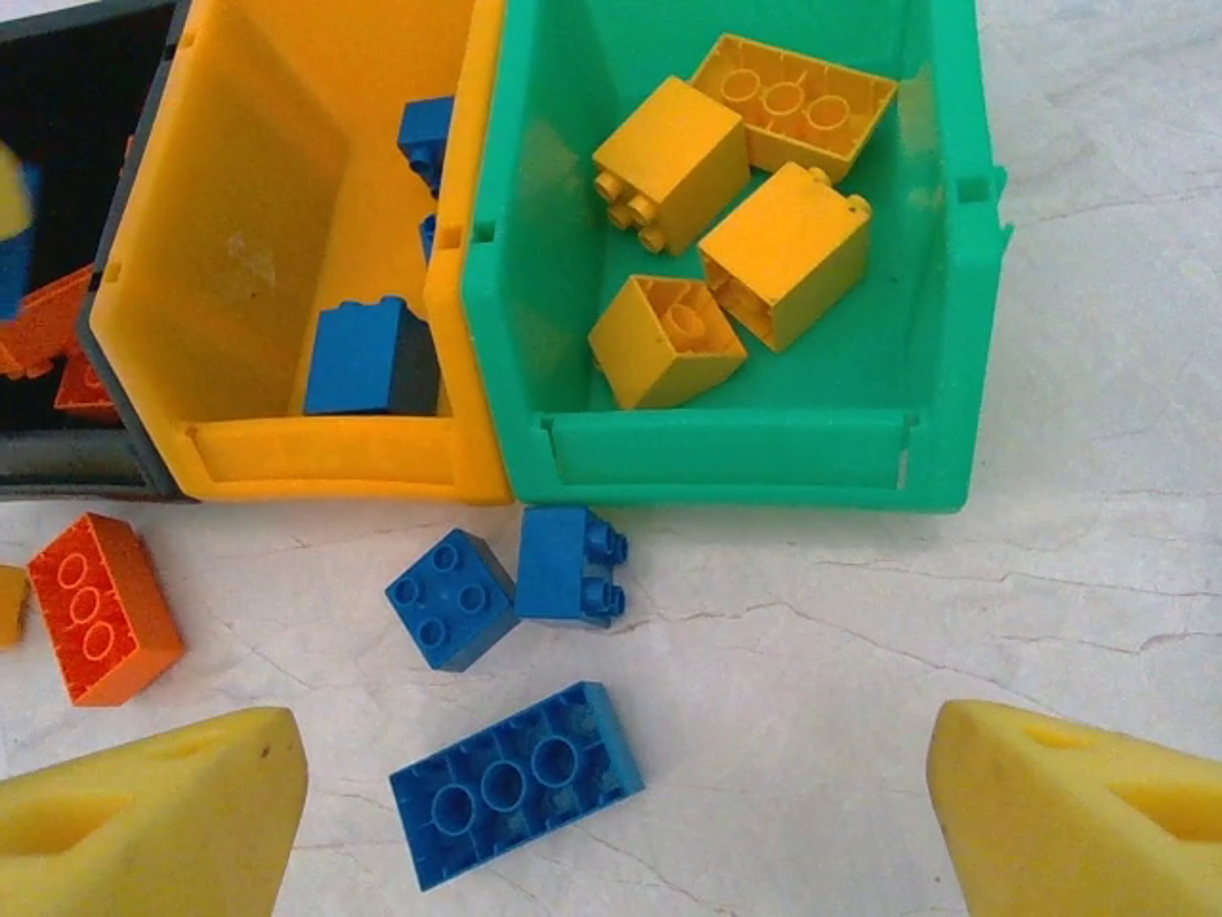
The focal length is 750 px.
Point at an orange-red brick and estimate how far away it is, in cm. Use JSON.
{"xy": [105, 608], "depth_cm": 26.4}
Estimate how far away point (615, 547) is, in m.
0.222
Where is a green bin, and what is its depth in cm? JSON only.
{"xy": [726, 459], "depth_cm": 19.5}
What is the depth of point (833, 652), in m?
0.210
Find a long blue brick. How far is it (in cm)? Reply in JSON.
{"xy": [516, 780], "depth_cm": 21.0}
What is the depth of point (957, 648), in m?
0.201
